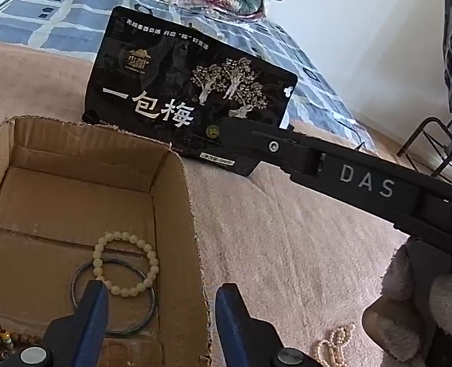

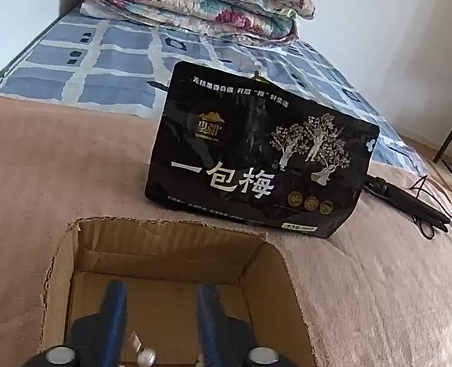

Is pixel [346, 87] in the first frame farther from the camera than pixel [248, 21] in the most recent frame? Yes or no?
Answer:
Yes
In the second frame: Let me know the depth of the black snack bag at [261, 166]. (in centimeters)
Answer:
34.9
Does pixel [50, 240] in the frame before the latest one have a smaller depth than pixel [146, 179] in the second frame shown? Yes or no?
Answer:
Yes
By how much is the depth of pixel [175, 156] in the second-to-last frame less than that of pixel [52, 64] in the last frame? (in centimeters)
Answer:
26.4
